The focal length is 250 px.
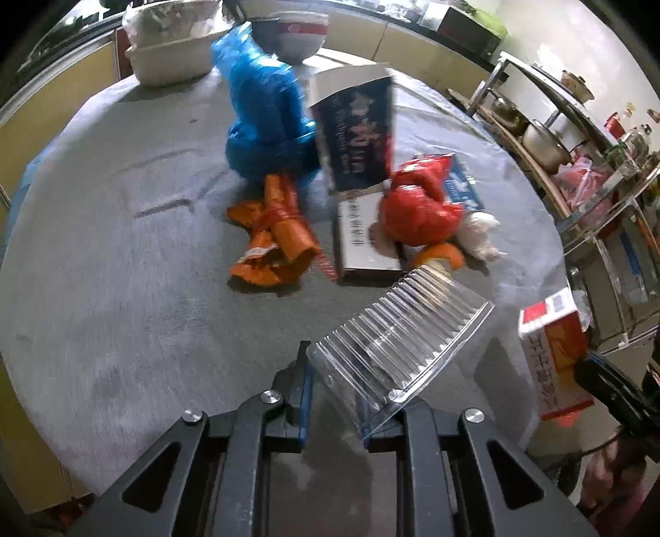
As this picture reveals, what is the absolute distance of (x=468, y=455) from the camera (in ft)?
0.170

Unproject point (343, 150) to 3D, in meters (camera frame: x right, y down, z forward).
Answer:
(0.009, -0.084, 0.144)

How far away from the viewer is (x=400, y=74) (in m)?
0.476

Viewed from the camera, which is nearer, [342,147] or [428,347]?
[428,347]

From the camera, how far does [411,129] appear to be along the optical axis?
0.993 ft

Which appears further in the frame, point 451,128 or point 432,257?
point 451,128

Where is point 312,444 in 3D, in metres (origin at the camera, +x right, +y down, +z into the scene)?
(-0.009, 0.089, 0.120)

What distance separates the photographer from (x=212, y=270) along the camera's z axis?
0.486 ft

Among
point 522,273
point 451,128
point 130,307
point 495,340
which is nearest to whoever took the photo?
point 130,307

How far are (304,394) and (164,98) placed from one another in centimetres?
39.0

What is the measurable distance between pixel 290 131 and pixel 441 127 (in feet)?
1.133

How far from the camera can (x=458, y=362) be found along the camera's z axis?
16.4cm

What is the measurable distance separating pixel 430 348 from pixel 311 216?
0.428 feet

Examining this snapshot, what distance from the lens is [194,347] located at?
12.6 cm

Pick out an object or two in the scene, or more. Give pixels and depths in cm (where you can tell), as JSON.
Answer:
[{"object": "red-banded bowl", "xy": [297, 35]}, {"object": "carton", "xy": [553, 351]}, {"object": "dark blue box", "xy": [354, 136], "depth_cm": 13.8}, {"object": "red bag", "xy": [417, 203], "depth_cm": 14.4}, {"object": "orange wrapper", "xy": [276, 231], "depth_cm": 14.5}, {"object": "white tissue wad", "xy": [480, 235], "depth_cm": 18.8}]

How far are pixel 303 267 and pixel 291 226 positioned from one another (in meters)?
0.025

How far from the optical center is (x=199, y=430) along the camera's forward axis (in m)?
0.061

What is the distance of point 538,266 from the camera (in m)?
0.249
